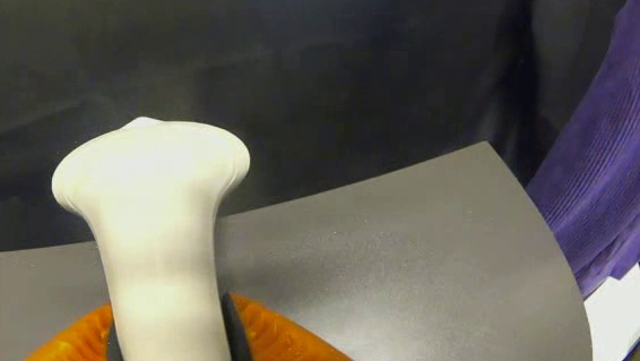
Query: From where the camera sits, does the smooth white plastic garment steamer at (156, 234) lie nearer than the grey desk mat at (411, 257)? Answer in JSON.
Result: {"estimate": true}
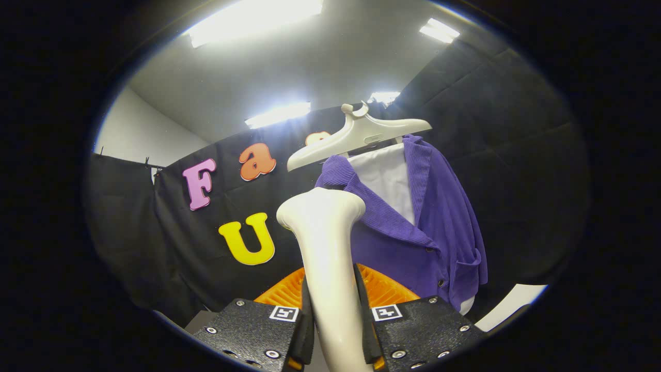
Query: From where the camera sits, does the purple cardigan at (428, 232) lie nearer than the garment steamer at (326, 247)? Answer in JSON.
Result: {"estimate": false}
